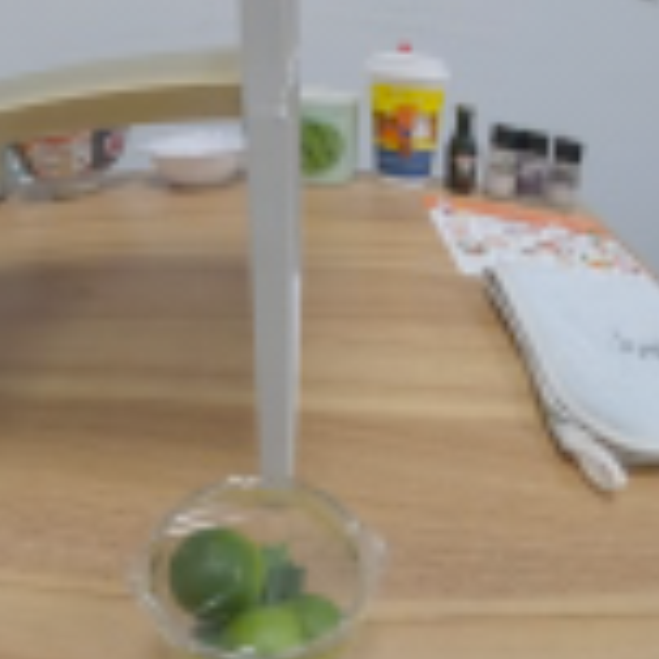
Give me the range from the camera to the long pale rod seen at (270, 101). About 0.137m
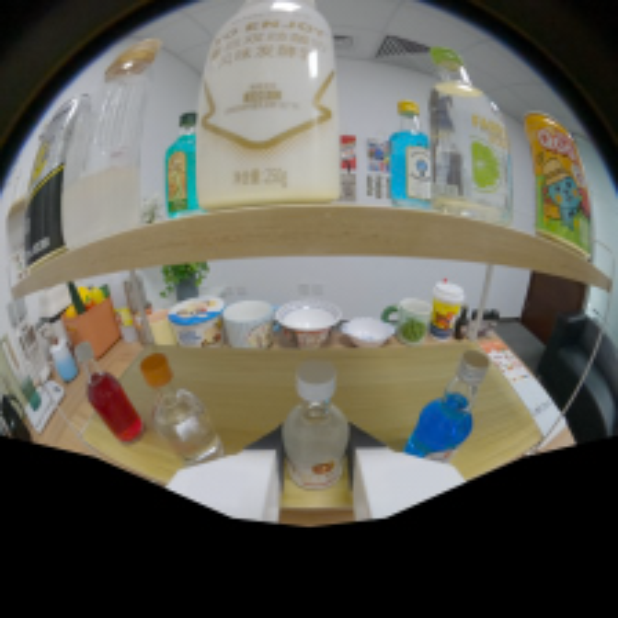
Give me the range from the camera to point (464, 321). About 0.556m
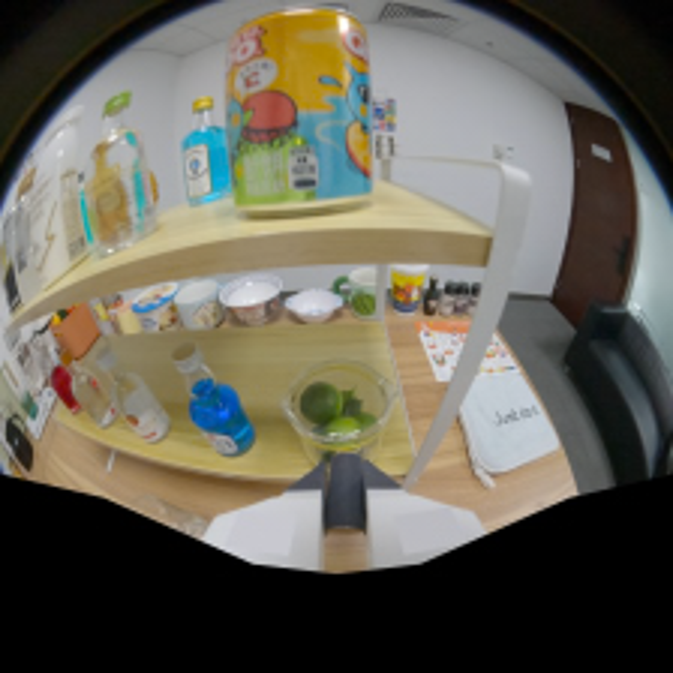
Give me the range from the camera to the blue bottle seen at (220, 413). About 0.158m
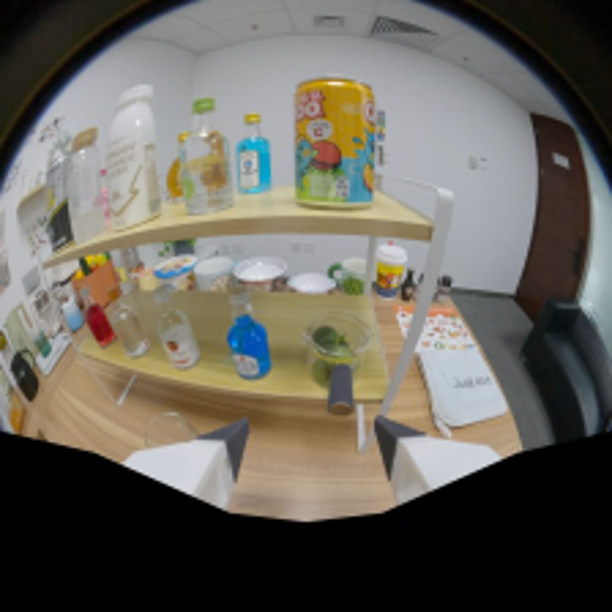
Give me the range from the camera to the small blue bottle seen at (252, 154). About 0.205m
